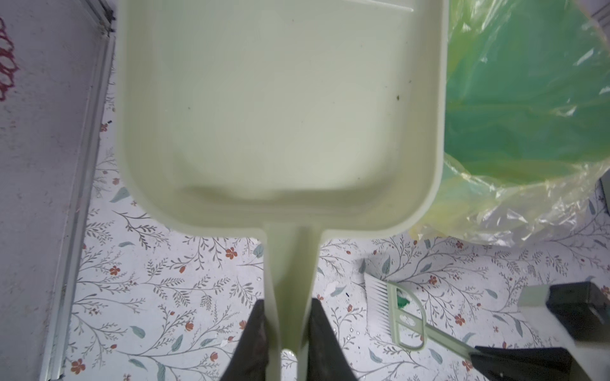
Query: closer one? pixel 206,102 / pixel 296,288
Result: pixel 296,288
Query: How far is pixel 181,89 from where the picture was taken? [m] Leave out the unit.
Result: 0.097
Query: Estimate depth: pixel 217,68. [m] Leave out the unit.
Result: 0.100
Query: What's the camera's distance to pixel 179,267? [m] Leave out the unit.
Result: 0.352
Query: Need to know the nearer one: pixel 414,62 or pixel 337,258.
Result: pixel 414,62
